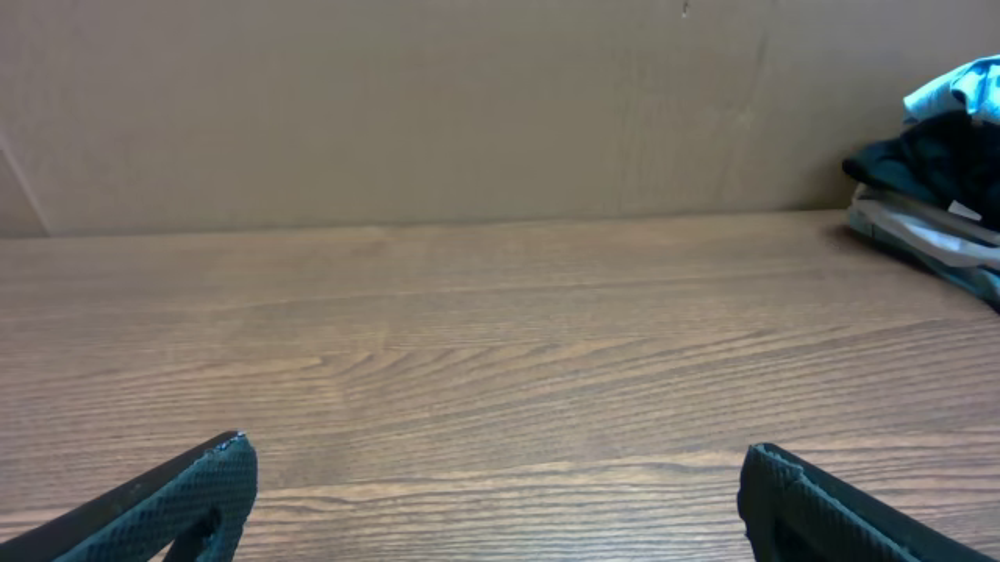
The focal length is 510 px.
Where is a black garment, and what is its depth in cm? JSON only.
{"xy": [935, 164], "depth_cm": 49.0}
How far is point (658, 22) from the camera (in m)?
0.522
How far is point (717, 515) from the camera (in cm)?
27.4
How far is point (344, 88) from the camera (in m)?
0.525
